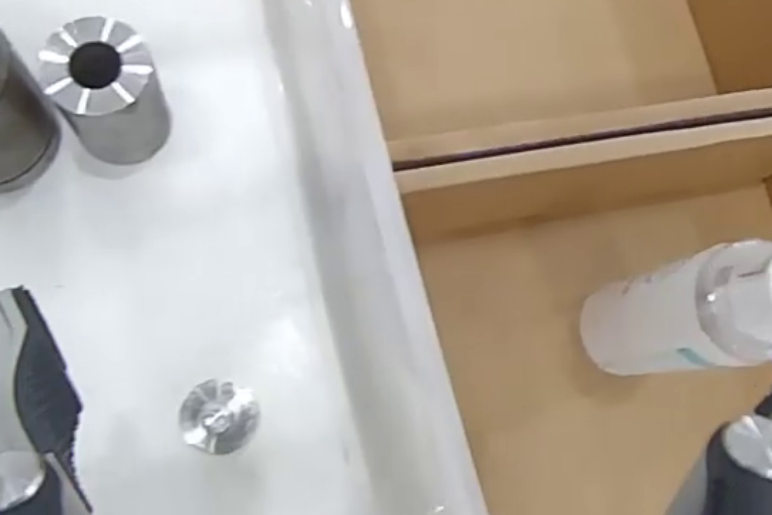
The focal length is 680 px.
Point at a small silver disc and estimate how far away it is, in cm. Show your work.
Location: (221, 416)
Edge pixels: (179, 418), (259, 418)
Span in the image = 259 - 179 = 80 px
Actual span ≈ 2.6 cm
Distance from the camera = focal length × actual span / span in the image = 680 × 2.6 / 80 = 22.1 cm
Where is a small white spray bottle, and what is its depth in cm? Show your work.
Location: (708, 306)
Edge pixels: (736, 243), (754, 366)
Span in the image = √((754 - 736)² + (366 - 243)²) = 124 px
Actual span ≈ 3.9 cm
Distance from the camera = focal length × actual span / span in the image = 680 × 3.9 / 124 = 21.4 cm
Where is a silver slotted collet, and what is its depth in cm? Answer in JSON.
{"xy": [104, 84], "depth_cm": 24.4}
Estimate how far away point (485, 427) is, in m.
0.277
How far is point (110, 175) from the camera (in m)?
0.276
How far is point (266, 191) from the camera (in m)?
0.286
